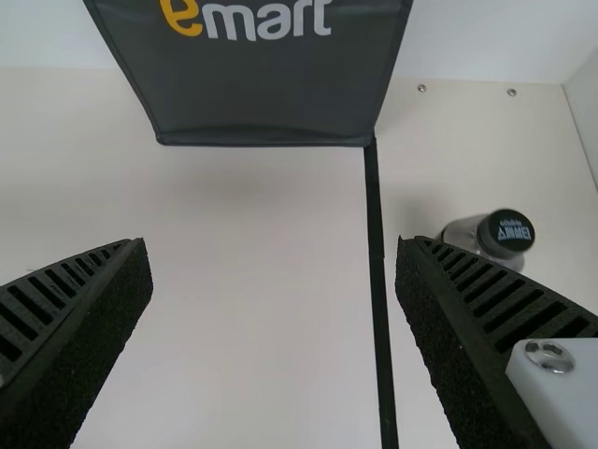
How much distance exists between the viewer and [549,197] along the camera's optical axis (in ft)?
1.612

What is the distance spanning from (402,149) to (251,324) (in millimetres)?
311

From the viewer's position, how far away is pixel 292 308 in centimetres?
42.4

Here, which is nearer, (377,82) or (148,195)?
(377,82)

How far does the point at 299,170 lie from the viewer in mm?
496

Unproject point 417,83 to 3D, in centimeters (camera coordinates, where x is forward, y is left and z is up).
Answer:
(56.3, -18.1, 21.6)

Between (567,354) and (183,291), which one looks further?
(183,291)

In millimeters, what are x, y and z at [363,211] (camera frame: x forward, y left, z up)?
(475, -82, 16)

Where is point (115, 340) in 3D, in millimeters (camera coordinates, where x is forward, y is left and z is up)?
(93, 47, -30)

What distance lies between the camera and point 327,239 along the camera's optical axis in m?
0.458

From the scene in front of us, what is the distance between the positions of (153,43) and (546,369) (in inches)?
15.62

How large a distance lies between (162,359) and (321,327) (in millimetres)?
179

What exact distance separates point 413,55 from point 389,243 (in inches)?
11.16

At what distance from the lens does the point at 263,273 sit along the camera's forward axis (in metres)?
0.439

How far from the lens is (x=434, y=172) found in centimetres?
50.1

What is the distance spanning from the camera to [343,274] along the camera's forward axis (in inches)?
17.38

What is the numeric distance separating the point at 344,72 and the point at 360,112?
0.074 meters

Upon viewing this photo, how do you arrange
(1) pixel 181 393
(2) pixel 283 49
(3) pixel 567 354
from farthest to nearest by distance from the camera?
(1) pixel 181 393
(2) pixel 283 49
(3) pixel 567 354

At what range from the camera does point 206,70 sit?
0.378m

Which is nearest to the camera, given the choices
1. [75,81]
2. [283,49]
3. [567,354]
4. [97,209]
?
[567,354]

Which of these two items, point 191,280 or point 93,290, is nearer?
point 93,290

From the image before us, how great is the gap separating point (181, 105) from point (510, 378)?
44.4 cm

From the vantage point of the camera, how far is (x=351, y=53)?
1.192ft
